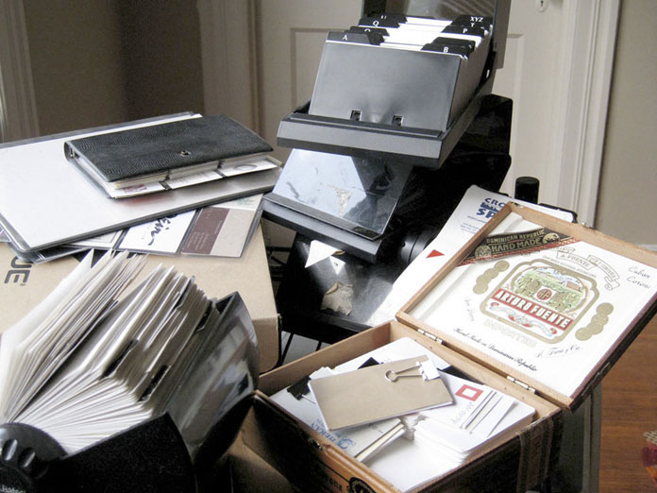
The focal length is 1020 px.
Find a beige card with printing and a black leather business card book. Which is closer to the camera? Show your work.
Beige card with printing: pixel (377, 394), depth ≈ 73.5 cm
Black leather business card book: pixel (166, 154), depth ≈ 94.7 cm
Comparison: 73.5 < 94.7
Closer: beige card with printing
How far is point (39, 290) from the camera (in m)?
0.81
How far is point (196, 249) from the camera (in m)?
0.87
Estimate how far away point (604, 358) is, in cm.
75.4
